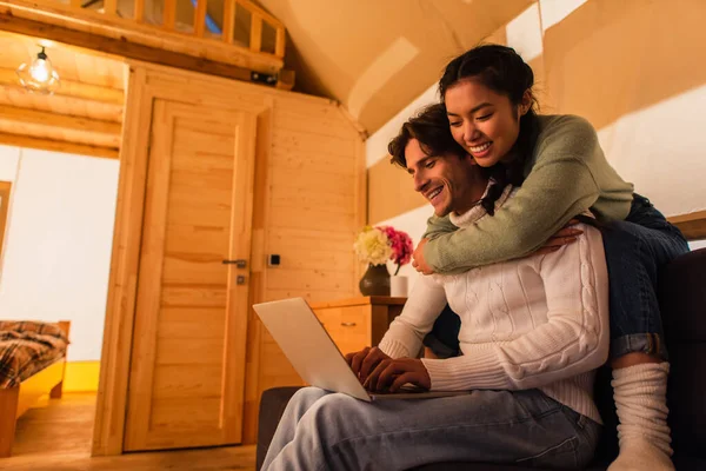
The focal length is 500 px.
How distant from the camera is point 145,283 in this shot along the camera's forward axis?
273 centimetres

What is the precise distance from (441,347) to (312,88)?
2657 mm

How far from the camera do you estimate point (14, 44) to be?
119 inches

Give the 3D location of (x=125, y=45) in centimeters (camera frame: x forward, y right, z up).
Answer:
(293, -132, 111)

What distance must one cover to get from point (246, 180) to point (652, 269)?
2.42 m

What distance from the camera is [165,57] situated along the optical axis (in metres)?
3.05

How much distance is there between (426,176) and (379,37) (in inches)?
68.1

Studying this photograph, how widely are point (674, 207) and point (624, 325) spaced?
725 mm

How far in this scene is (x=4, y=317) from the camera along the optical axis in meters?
4.90

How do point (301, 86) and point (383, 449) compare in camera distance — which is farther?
point (301, 86)

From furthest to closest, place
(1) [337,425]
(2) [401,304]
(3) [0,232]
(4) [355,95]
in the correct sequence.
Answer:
(3) [0,232] > (4) [355,95] > (2) [401,304] > (1) [337,425]

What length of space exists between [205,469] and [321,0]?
2495mm

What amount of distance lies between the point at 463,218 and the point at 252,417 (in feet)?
7.06

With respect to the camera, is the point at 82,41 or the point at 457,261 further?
the point at 82,41

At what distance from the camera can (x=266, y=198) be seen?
309 cm

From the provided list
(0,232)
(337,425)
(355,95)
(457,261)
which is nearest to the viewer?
(337,425)

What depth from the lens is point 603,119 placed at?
1.69m

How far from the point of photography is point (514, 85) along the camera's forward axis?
1126 mm

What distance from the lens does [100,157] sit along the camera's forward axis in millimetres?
4934

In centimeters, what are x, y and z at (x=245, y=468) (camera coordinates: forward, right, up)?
(237, -51, -109)

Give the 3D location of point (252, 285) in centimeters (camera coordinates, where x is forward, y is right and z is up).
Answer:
(297, -59, -29)

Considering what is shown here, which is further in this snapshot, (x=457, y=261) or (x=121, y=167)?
(x=121, y=167)

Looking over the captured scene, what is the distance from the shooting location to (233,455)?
261cm
